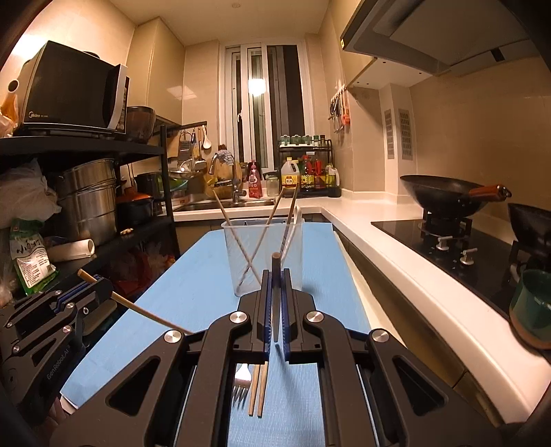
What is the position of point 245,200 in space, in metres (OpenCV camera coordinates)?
(-0.215, -0.173, 1.491)

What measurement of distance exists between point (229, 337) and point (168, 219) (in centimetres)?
108.0

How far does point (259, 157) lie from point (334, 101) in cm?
74.7

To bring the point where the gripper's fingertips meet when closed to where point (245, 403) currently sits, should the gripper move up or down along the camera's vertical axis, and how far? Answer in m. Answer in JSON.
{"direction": "down", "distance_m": 0.169}

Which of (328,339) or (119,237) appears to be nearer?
(328,339)

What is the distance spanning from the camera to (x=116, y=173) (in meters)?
0.949

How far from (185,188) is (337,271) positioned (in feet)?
4.374

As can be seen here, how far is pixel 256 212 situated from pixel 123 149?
0.694m

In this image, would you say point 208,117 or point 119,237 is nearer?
point 119,237

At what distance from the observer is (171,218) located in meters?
1.034

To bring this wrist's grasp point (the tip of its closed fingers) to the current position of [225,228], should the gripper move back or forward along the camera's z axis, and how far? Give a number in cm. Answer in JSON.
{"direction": "forward", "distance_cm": 25.4}

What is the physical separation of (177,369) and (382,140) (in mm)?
1336

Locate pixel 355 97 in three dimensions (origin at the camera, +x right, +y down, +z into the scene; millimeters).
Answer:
(467, -749, 1007)

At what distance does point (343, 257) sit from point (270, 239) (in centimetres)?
27.3

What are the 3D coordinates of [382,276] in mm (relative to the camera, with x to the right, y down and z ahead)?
(274, 132, 483)

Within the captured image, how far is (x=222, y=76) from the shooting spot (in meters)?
1.413

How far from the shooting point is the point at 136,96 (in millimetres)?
832

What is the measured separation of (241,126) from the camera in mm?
1587

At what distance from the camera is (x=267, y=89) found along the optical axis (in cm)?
149.4

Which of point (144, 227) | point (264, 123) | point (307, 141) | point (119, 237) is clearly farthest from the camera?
point (264, 123)

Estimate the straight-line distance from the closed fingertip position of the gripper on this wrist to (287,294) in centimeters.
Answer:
3.3

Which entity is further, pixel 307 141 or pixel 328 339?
pixel 307 141

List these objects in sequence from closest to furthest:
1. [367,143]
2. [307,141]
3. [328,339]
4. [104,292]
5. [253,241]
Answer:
[328,339]
[104,292]
[253,241]
[367,143]
[307,141]

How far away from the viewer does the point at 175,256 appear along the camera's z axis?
109.7cm

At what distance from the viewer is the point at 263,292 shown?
0.323ft

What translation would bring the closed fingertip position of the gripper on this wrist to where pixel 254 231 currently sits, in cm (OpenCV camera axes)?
(-3.9, -2.5, 25.0)

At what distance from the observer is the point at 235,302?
0.395m
